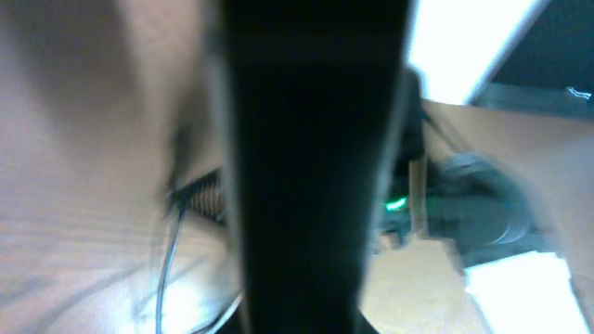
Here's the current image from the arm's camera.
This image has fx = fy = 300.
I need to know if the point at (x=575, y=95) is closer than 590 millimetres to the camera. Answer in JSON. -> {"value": false}
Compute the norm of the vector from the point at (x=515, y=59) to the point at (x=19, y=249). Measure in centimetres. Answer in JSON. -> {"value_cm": 95}
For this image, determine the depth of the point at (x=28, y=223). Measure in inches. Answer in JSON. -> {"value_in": 7}
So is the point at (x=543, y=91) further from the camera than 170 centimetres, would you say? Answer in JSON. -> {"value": false}
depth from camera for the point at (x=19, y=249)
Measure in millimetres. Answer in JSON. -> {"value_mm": 171}
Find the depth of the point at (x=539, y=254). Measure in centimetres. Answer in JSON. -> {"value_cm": 18}
